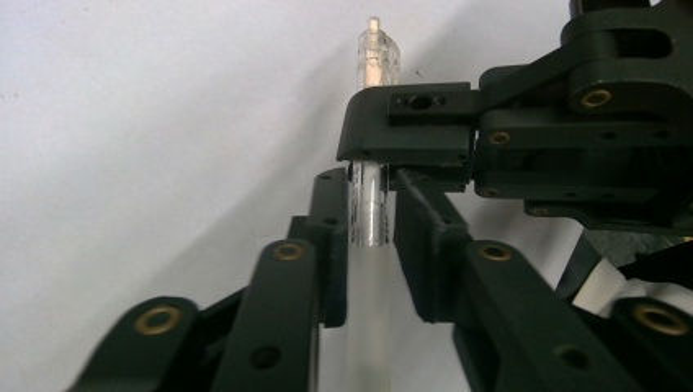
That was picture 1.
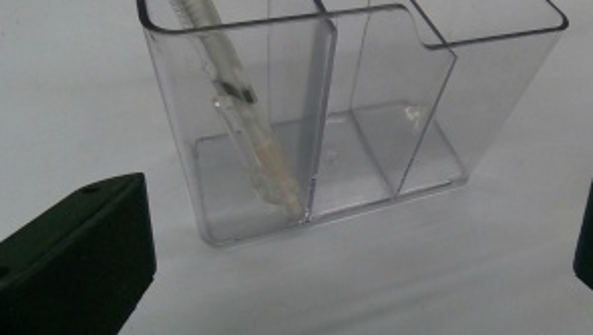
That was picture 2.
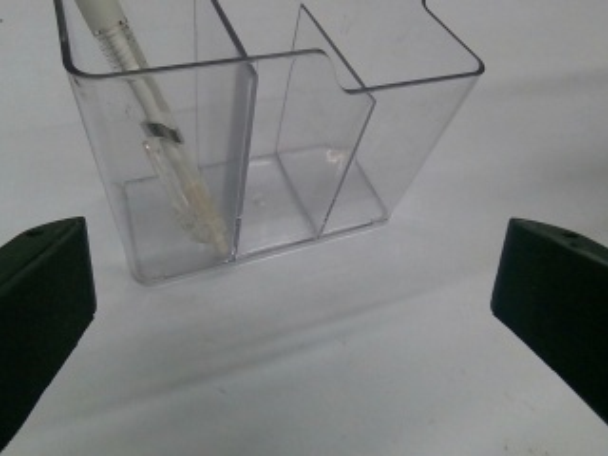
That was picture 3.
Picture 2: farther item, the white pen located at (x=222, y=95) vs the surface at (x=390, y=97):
The surface at (x=390, y=97).
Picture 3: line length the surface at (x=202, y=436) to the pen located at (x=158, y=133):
4.1 inches.
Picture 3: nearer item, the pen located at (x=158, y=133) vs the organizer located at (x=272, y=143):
The pen.
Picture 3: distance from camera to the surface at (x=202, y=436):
5.6 inches.
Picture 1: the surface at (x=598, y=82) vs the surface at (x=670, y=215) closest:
The surface at (x=598, y=82).
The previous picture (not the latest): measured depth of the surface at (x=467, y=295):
6.6 inches.
